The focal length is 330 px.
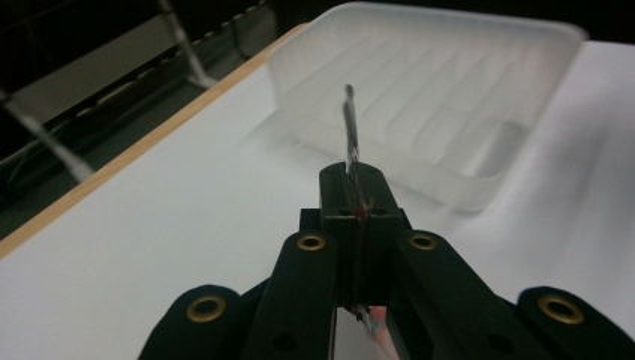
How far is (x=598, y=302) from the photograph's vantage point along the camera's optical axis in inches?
7.93

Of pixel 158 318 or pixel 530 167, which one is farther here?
pixel 530 167

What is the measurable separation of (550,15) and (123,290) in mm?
618

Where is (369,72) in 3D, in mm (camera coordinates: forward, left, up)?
(313, -50, 104)

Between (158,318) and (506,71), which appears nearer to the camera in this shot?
(158,318)

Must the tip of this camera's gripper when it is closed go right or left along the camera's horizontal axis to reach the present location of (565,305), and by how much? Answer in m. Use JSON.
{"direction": "right", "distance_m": 0.034}

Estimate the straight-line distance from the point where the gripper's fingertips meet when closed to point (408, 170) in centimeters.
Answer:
15.8

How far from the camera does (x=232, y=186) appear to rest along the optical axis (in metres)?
0.334

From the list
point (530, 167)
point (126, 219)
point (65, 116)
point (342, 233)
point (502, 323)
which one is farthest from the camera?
point (65, 116)

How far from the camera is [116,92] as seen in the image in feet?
6.513

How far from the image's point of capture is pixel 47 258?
31.9 cm

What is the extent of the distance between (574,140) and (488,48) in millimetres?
111

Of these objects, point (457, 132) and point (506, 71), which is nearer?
point (457, 132)

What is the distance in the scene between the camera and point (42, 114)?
1.411 m

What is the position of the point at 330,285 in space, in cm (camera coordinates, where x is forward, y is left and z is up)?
(6.1, -0.2, -2.0)

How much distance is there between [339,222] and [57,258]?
357mm

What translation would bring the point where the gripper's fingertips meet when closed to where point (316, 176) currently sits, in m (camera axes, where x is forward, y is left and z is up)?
(0.206, 0.010, 0.011)

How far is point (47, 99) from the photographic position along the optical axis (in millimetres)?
1405

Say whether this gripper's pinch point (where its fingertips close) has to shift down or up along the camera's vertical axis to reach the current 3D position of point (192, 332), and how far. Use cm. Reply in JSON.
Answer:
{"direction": "down", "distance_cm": 1.7}

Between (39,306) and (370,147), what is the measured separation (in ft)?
1.045

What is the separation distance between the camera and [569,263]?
0.220m

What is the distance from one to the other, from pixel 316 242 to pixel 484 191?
19.3cm

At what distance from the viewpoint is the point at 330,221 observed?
0.266 feet

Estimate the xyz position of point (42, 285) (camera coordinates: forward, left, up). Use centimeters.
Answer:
(29.7, 25.4, -9.7)

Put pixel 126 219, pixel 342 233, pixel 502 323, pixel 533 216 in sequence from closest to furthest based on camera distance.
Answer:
1. pixel 502 323
2. pixel 342 233
3. pixel 533 216
4. pixel 126 219

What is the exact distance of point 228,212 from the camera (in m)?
0.313

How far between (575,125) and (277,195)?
28.4 cm
